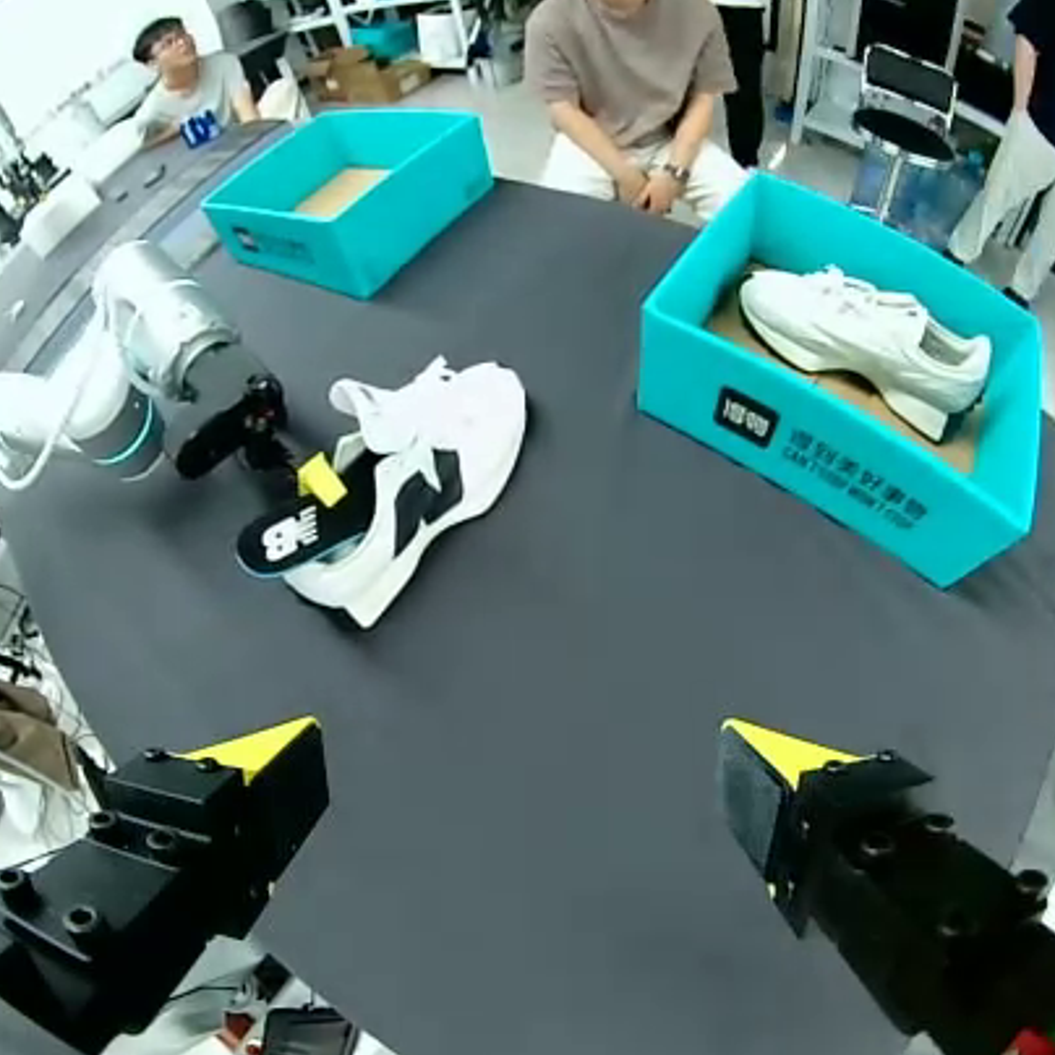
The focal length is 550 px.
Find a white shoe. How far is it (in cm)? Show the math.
Pixel: (445, 434)
Endpoints: (375, 622), (441, 361)
Apparent span = √((441 - 375)² + (622 - 361)²) = 269 px
Physical span ≈ 24.9 cm
Distance = focal length · physical span / apparent span = 550 · 24.9 / 269 = 50.9 cm
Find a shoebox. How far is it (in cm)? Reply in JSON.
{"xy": [949, 502], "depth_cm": 34.0}
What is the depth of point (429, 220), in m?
0.68
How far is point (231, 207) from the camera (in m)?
0.63
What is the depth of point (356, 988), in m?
0.35
